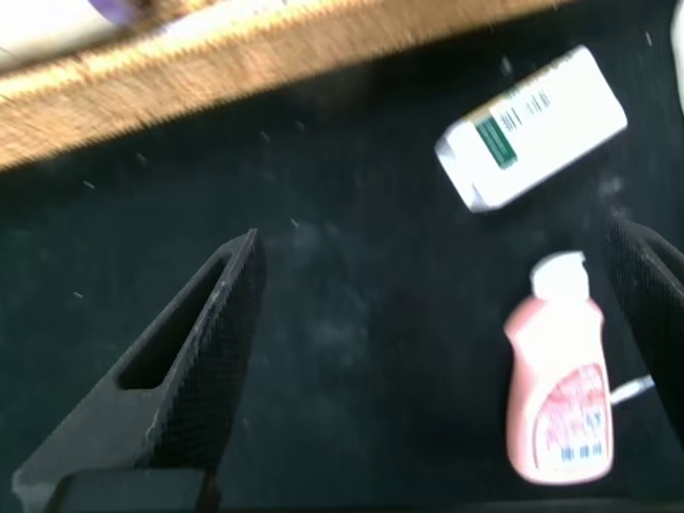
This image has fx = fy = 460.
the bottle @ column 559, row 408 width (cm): 5
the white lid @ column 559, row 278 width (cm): 3
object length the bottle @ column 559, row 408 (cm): 12
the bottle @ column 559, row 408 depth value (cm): 23
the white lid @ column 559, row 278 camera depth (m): 0.24
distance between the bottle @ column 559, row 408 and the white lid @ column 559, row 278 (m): 0.06
